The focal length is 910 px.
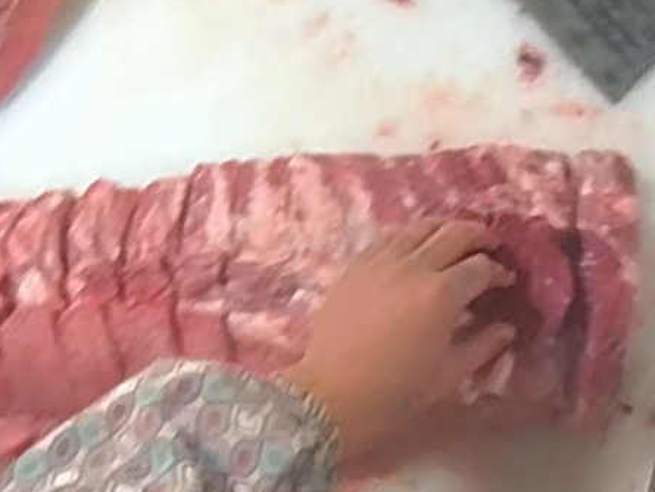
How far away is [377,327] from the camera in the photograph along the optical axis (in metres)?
0.54

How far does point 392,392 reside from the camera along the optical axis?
54.5 centimetres

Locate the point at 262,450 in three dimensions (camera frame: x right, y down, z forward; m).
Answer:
(-0.027, 0.096, 0.460)

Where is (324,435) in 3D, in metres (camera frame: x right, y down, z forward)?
(0.002, 0.098, 0.500)

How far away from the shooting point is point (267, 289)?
0.62 m

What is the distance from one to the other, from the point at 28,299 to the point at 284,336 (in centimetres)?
18.2

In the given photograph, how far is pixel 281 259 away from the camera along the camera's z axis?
0.63m

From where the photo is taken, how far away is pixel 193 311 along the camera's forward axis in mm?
630

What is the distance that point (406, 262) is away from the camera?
22.01 inches

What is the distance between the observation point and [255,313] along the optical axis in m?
0.62

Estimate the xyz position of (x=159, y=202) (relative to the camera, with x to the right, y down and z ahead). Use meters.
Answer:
(-0.119, -0.035, 0.706)

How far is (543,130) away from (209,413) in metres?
0.38

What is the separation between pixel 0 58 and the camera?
0.78 metres

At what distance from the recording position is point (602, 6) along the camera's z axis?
73.0cm

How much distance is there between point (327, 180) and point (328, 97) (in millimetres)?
107
